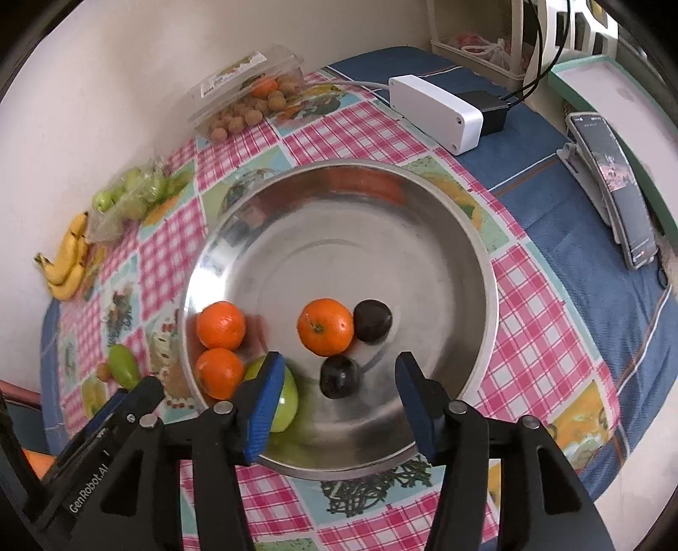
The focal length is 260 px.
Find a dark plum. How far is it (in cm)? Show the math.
Position in the image: (340, 375)
Opposite edges: (320, 377), (359, 377)
Size in the image = 359 - 320 = 39 px
True size ≈ 2.4 cm
Depth = focal length * true size / size in the image = 260 * 2.4 / 39 = 16.0 cm
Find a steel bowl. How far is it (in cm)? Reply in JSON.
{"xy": [351, 232], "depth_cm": 20.3}
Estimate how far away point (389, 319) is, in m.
0.156
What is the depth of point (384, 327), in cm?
15.5
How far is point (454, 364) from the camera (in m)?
0.140
